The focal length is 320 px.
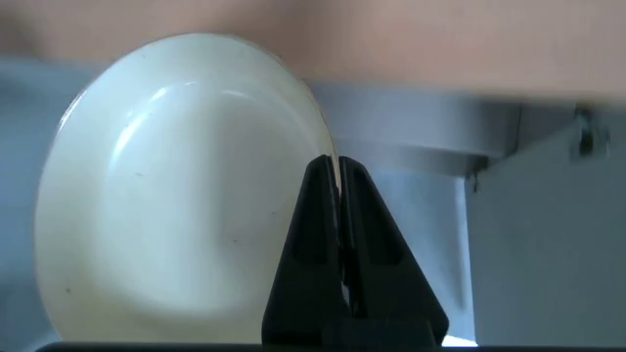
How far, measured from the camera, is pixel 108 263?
0.149m

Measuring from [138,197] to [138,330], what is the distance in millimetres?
61

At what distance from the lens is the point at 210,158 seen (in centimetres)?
15.5

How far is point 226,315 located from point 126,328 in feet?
0.144

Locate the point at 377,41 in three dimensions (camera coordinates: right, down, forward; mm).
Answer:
(44, -93, 221)

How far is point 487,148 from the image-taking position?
1.690 feet

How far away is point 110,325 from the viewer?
13.8 centimetres

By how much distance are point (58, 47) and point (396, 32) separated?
29.0 cm

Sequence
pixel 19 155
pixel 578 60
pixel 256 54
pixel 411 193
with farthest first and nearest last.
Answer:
1. pixel 411 193
2. pixel 19 155
3. pixel 578 60
4. pixel 256 54

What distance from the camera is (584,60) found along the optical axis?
193mm

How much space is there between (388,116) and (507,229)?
10.30 inches

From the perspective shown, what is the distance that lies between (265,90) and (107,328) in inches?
4.91

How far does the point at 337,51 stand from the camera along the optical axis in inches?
8.89

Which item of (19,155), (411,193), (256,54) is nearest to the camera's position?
(256,54)

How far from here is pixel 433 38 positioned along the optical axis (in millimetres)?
214

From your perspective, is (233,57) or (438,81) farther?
(438,81)

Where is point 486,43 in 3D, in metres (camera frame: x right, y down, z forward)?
(0.112, -0.086, 0.206)

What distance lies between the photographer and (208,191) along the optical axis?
15.4cm

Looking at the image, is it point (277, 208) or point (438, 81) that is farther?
point (438, 81)

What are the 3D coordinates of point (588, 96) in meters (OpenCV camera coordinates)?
(0.165, -0.047, 0.191)

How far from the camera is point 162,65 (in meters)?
0.146

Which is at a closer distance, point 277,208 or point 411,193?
point 277,208

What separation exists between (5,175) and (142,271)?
1.922 feet
